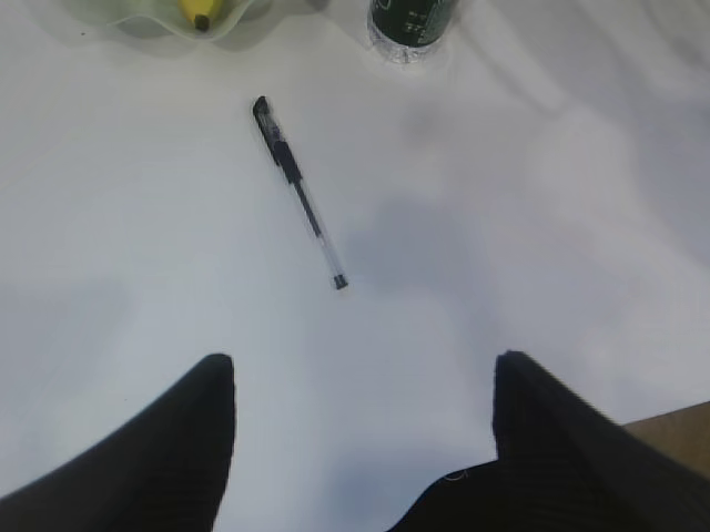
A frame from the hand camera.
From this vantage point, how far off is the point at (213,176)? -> 38.1 cm
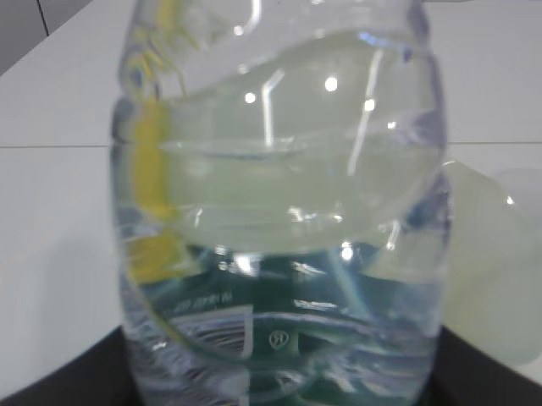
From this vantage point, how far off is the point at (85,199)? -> 33.6 cm
